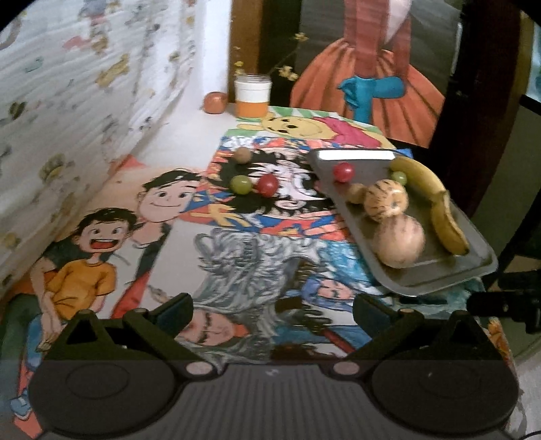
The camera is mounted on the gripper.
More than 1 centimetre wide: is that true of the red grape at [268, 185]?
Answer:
Yes.
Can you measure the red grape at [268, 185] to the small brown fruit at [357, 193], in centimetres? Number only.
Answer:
11.4
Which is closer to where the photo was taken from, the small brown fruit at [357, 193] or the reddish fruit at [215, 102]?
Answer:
small brown fruit
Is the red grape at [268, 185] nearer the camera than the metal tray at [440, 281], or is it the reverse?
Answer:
metal tray
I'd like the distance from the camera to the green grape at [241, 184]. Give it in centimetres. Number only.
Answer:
30.1
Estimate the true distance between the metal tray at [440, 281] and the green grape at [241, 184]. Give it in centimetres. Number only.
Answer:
25.2
